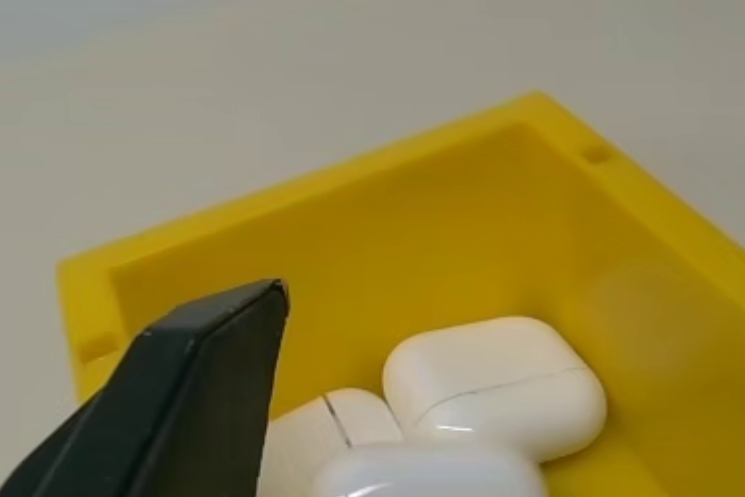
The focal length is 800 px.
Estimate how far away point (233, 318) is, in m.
0.083
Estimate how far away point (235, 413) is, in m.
0.081
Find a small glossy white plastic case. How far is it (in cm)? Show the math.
Location: (499, 378)
Endpoints: (387, 364), (604, 401)
Apparent size = √((604 − 387)² + (401 − 364)²) = 220 px
Actual size ≈ 5.5 cm
Depth = focal length × actual size / apparent size = 800 × 5.5 / 220 = 20.0 cm
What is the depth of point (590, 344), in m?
0.210
